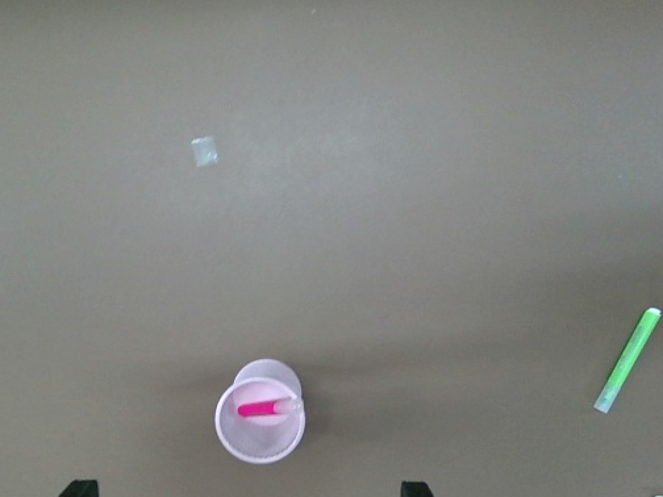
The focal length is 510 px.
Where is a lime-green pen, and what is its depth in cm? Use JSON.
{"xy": [650, 318], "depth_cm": 56.1}
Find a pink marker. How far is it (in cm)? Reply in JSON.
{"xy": [282, 405], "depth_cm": 51.4}
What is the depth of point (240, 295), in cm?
59.2
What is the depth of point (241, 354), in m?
0.600
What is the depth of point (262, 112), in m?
0.568
